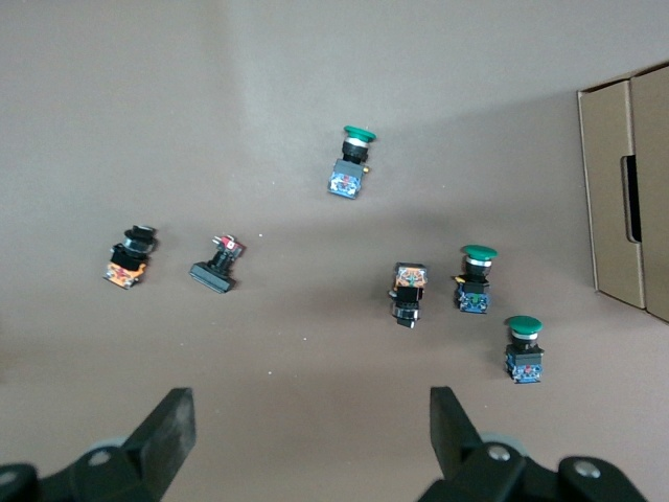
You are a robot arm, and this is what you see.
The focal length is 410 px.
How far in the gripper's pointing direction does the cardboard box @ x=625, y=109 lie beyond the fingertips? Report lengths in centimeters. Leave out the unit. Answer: 24.2
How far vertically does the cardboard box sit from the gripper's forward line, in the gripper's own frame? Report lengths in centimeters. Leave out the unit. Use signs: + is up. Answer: 17.1
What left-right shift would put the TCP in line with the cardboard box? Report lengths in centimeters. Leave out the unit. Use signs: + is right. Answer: 29.2
